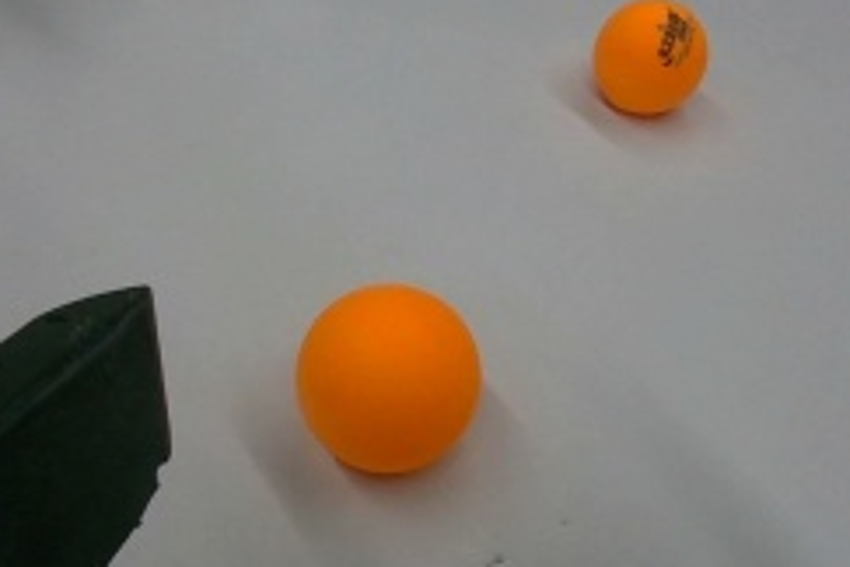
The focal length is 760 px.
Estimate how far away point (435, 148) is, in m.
0.248
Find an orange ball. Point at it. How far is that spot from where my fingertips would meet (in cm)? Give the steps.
Where the fingertips would meet: at (527, 312), depth ≈ 11.2 cm
Orange ball: at (390, 376), depth ≈ 14.8 cm
Forward = object depth − fingertip depth = 14.8 − 11.2 = 3.6 cm
Right of the fingertips ≈ -2.4 cm
Down from the fingertips ≈ 1.4 cm
Total distance = √(forward² + right² + down²) = √(3.6² + (-2.4)² + 1.4²) = 4.5 cm
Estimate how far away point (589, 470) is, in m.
0.179
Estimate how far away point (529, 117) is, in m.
0.267
